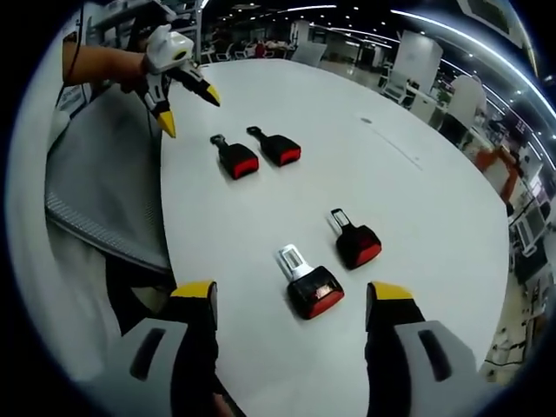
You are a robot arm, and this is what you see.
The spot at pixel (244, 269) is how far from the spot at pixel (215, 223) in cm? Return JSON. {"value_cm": 8.0}
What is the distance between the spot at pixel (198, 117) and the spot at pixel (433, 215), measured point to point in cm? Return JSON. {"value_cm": 67.1}
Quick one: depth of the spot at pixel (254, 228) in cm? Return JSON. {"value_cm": 24.9}
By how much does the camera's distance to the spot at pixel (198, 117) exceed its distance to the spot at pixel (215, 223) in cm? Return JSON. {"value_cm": 21.5}
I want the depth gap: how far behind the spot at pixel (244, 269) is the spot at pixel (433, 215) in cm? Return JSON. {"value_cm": 10.4}
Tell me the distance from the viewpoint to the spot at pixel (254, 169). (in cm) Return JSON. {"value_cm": 31.7}
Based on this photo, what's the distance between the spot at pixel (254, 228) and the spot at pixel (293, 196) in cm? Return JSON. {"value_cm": 8.5}
